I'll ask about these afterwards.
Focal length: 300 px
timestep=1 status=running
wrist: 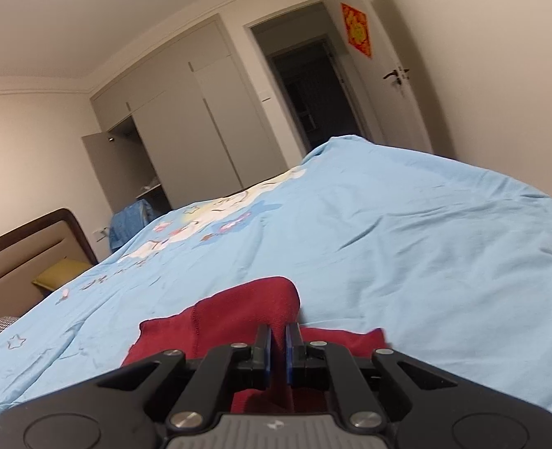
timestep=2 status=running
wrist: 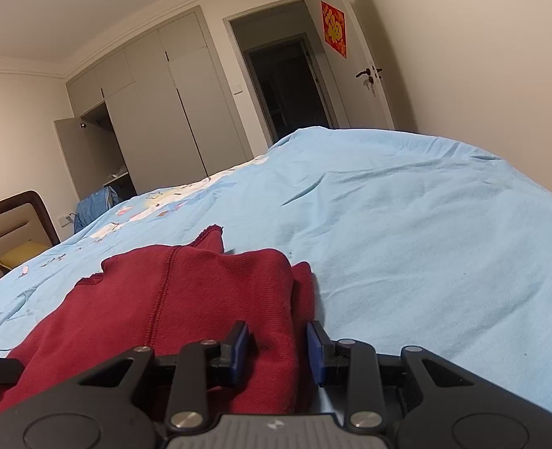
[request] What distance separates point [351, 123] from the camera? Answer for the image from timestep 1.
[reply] About 4.14 m from the camera.
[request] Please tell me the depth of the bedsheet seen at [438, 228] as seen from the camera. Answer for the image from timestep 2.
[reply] Roughly 0.18 m from the viewpoint.
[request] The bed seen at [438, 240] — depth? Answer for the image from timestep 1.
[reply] Roughly 0.29 m from the viewpoint.
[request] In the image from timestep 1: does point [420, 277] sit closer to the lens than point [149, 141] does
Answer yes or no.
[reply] yes
